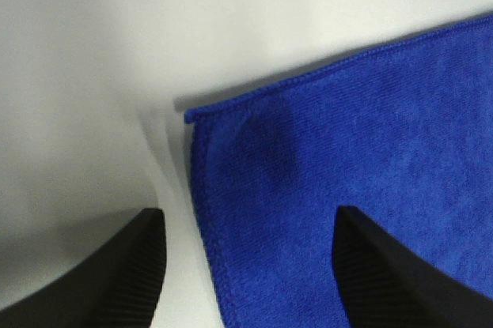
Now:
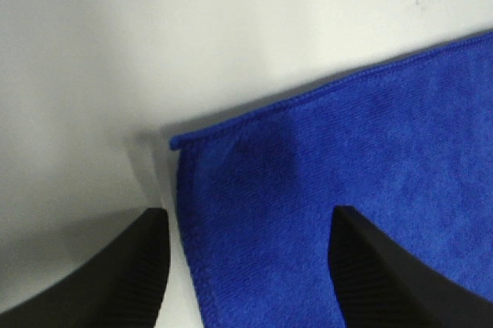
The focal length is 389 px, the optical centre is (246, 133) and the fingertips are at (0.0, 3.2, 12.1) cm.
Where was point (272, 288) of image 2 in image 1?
[282, 261]
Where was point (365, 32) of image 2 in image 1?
[375, 10]
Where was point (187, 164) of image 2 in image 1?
[200, 137]
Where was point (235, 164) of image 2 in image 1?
[247, 140]
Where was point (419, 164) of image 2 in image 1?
[425, 143]
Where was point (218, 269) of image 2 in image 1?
[230, 242]
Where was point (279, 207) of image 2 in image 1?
[290, 183]
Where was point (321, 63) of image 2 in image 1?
[330, 41]
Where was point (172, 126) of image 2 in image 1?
[185, 101]
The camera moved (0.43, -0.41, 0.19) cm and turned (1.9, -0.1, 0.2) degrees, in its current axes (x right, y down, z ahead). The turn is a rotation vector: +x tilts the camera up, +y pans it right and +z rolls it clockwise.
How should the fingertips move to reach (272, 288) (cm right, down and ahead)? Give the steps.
Same point in image 1: (282, 261)
Lens distortion: small
Corrected for the turn = (282, 261) rotated by (-1.9, 0.1, -0.2) degrees = (284, 275)
Parallax in y = 275 − 288 = -13 px
Pixels from centre = 275 − 133 = 142 px
Depth = (focal length × move down − pixels from centre × move ahead) ÷ parallax = (389 × (-0.41) − 142 × 0.19) ÷ (-13) = (-159.49 − 26.98) ÷ (-13) = -186.47 ÷ (-13) = 14.3 cm
Right of the camera = (x − centre x) × depth ÷ focal length = (272 − 246) × 14.3 ÷ 389 = 1.0 cm
Down from the camera = (y − centre y) × depth ÷ focal length = (288 − 133) × 14.3 ÷ 389 = 5.7 cm
From the fingertips = (right, down, depth) − fingertips = (1.0, 5.7, 14.3) − (0.0, 3.2, 12.1) = (1.0, 2.5, 2.2) cm
Between the fingers? no
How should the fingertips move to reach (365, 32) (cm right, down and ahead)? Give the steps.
Same point in image 1: (375, 10)
Lens distortion: small
Corrected for the turn = (375, 10) rotated by (-1.9, 0.1, -0.2) degrees = (374, 24)
Parallax in x = 374 − 365 = 9 px, too small to triangulate
Depth ≈ 16.4 cm
Right of the camera = (x − centre x) × depth ÷ focal length = (365 − 246) × 16.4 ÷ 389 = 5.0 cm
Down from the camera = (y − centre y) × depth ÷ focal length = (32 − 133) × 16.4 ÷ 389 = -4.3 cm
From the fingertips = (right, down, depth) − fingertips = (5.0, -4.3, 16.4) − (0.0, 3.2, 12.1) = (5.0, -7.5, 4.3) cm
Between the fingers? no
